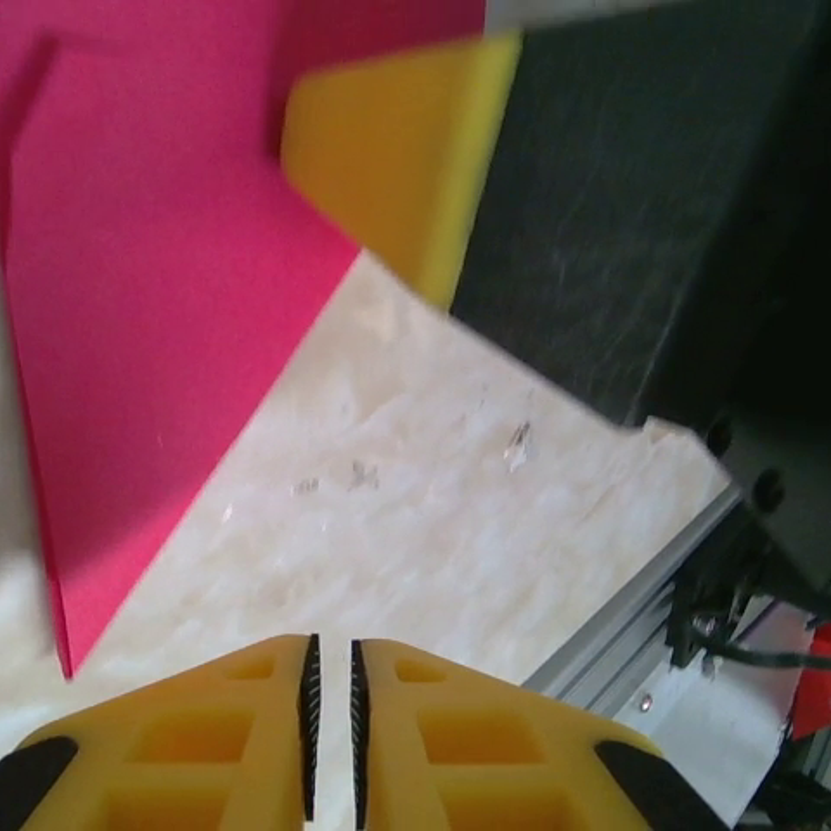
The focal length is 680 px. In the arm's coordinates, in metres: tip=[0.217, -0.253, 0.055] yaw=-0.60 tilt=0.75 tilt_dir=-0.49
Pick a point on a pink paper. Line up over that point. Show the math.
Pink paper: at (167, 269)
Going straight down, the gripper lands at: (174, 545)
Gap right in the image ≈ 0.002 m
Gap up in the image ≈ 0.050 m
Image right, in the arm's axes = (cos(yaw), sin(yaw)) = (cos(-0.60), sin(-0.60)) = (0.825, -0.565)
Image up, in the arm's axes = (-sin(yaw), cos(yaw)) = (0.565, 0.825)
Move = gap right × image right + gap up × image up = 0.002 × (0.825, -0.565) + 0.050 × (0.565, 0.825) = (0.030, 0.040) m
New position = tip + move = (0.217, -0.253) + (0.030, 0.040) = (0.247, -0.213) m
Distance to move = √(0.030² + 0.040²) = 0.050 m
Already lined up (within 0.02 m)? 0.050 ≥ 0.02, so no
